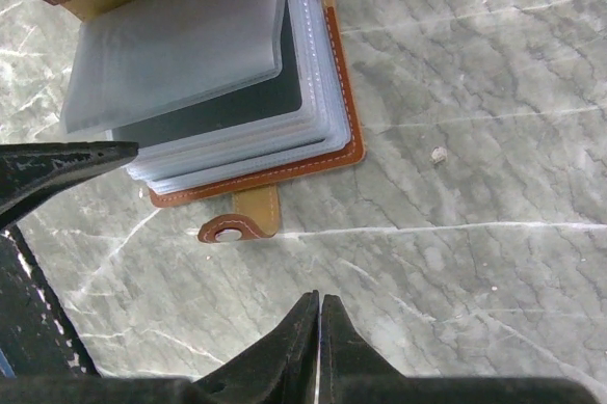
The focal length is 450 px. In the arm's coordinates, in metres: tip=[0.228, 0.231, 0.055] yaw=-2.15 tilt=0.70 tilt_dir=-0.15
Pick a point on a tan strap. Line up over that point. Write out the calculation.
Tan strap: pixel (249, 223)
Where the gripper would land: (359, 267)
Gap right in the image ≈ -0.038 m
Gap up in the image ≈ 0.021 m
Image right, in the arm's axes = (cos(yaw), sin(yaw)) = (cos(-2.15), sin(-2.15)) = (-0.547, -0.837)
Image up, in the arm's axes = (-sin(yaw), cos(yaw)) = (0.837, -0.547)
Move = gap right × image right + gap up × image up = -0.038 × (-0.547, -0.837) + 0.021 × (0.837, -0.547) = (0.038, 0.020) m
Target = tip + move = (0.228, 0.231) + (0.038, 0.020) = (0.266, 0.251) m
Length of the move = √(0.038² + 0.020²) = 0.043 m
Already lined up (within 0.02 m)? 0.043 ≥ 0.02, so no
